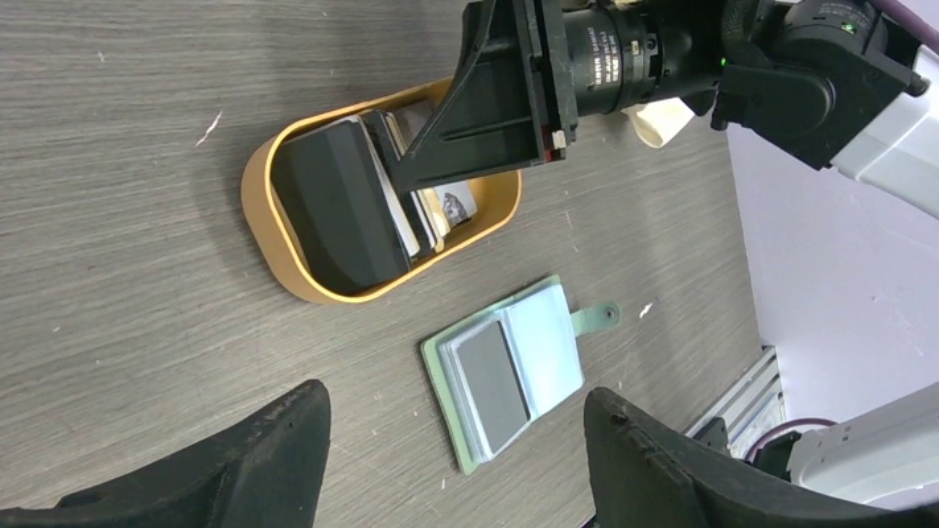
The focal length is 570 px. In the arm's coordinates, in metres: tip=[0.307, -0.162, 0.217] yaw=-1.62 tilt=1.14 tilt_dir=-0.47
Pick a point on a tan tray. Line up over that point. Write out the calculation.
Tan tray: at (497, 190)
Spot straight below the gripper: (201, 384)
Gap right in the picture ≈ 0.185 m
Gap up in the picture ≈ 0.139 m
Picture right, in the arm's axes = (cos(yaw), sin(yaw)) = (cos(-1.62), sin(-1.62)) = (-0.049, -0.999)
Picture up, in the arm's axes = (-sin(yaw), cos(yaw)) = (0.999, -0.049)
Move = gap right × picture right + gap up × picture up = 0.185 × (-0.049, -0.999) + 0.139 × (0.999, -0.049) = (0.130, -0.192) m
Goal = tip + move = (0.307, -0.162) + (0.130, -0.192) = (0.437, -0.354) m
Length of the move = √(0.130² + (-0.192)²) = 0.232 m
Lined up before the move (within 0.02 m)? 0.232 ≥ 0.02, so no
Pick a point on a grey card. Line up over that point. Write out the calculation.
Grey card: at (485, 353)
Spot straight below the gripper: (201, 384)
Gap right in the picture ≈ 0.191 m
Gap up in the picture ≈ 0.023 m
Picture right, in the arm's axes = (cos(yaw), sin(yaw)) = (cos(-1.62), sin(-1.62)) = (-0.049, -0.999)
Picture up, in the arm's axes = (-sin(yaw), cos(yaw)) = (0.999, -0.049)
Move = gap right × picture right + gap up × picture up = 0.191 × (-0.049, -0.999) + 0.023 × (0.999, -0.049) = (0.014, -0.192) m
Goal = tip + move = (0.307, -0.162) + (0.014, -0.192) = (0.321, -0.354) m
Length of the move = √(0.014² + (-0.192)²) = 0.193 m
Lined up before the move (within 0.02 m)? 0.193 ≥ 0.02, so no
